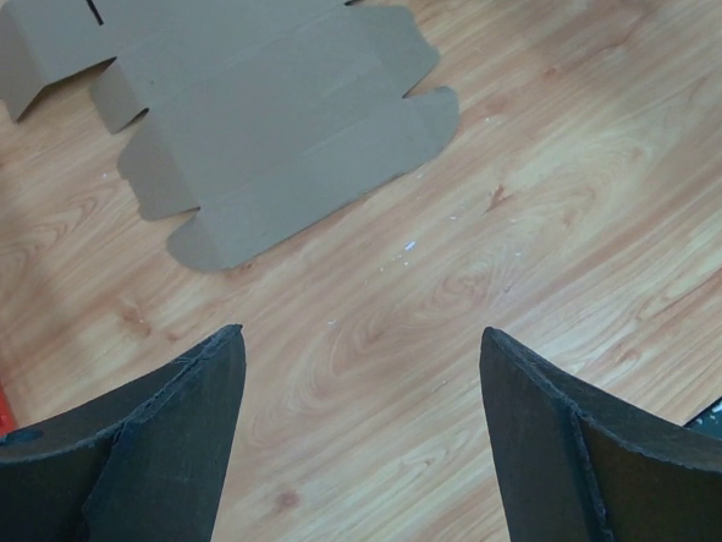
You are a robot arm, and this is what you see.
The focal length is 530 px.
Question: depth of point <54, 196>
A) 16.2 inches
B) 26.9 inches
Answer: A)

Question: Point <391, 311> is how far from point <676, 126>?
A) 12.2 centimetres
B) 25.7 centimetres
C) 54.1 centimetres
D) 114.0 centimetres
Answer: B)

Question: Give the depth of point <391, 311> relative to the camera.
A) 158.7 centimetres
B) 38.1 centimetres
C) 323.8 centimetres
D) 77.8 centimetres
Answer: B)

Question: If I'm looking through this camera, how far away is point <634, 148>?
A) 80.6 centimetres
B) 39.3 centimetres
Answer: B)

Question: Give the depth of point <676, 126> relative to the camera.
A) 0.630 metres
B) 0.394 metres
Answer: B)

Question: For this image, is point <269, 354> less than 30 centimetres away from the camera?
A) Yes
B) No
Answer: B)

